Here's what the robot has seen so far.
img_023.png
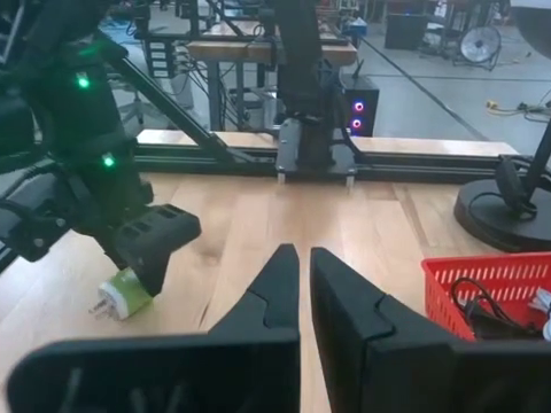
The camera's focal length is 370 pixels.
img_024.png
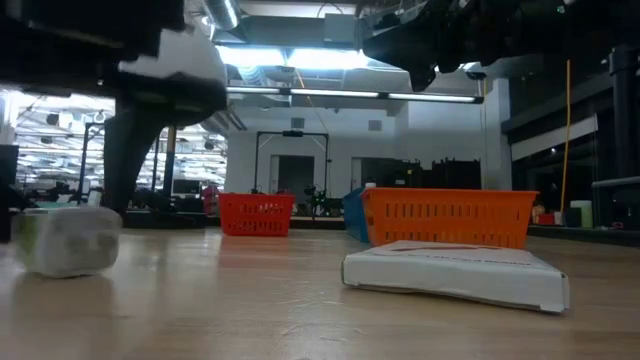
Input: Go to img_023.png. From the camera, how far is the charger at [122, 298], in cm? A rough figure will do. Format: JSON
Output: {"result_cm": 33}
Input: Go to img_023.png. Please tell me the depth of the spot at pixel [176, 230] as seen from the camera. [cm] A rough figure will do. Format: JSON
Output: {"result_cm": 27}
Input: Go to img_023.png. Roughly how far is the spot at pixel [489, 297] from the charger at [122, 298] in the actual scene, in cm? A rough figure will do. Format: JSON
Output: {"result_cm": 33}
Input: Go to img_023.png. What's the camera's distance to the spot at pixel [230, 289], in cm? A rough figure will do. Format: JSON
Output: {"result_cm": 38}
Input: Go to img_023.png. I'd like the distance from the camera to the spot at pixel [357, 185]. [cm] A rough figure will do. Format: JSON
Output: {"result_cm": 58}
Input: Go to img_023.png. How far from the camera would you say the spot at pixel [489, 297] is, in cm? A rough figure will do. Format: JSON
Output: {"result_cm": 32}
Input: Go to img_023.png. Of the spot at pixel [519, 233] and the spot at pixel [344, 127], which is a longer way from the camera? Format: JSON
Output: {"result": "spot at pixel [344, 127]"}
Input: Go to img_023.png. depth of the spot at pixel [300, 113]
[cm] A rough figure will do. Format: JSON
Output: {"result_cm": 54}
